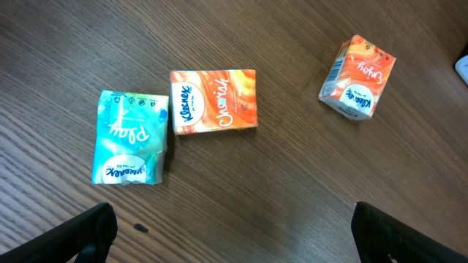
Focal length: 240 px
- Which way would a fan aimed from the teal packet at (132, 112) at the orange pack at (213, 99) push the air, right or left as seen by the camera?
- right
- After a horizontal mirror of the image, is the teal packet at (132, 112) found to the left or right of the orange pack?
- right
